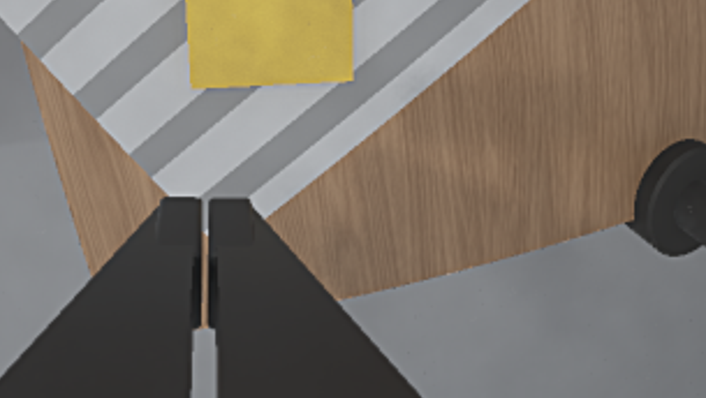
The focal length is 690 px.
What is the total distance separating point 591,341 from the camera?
1480 millimetres

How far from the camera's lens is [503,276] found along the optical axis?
134.8 cm

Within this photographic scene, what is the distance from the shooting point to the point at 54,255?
3.704 feet

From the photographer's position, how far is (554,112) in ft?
1.507

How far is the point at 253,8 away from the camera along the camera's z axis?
37.9 cm

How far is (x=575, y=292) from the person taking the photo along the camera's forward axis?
4.628 ft

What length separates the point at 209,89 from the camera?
1.310 ft

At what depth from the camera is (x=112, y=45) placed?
0.376 metres

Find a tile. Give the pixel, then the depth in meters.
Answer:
[269, 1], 0.379 meters
